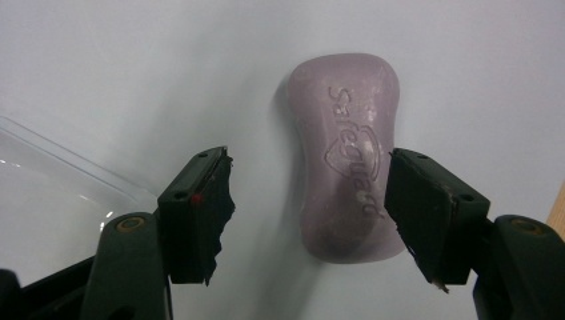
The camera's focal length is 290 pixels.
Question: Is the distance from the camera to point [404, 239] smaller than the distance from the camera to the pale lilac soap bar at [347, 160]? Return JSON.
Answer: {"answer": true}

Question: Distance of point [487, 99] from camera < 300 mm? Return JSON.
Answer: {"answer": true}

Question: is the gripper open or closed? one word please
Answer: open

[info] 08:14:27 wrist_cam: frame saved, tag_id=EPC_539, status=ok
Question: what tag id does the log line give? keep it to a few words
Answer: EPC_539

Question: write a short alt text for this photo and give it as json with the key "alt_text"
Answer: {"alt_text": "a pale purple safeguard soap bar on a white surface between two dark gripper fingers"}

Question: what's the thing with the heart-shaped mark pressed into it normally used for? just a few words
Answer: washing hands and body

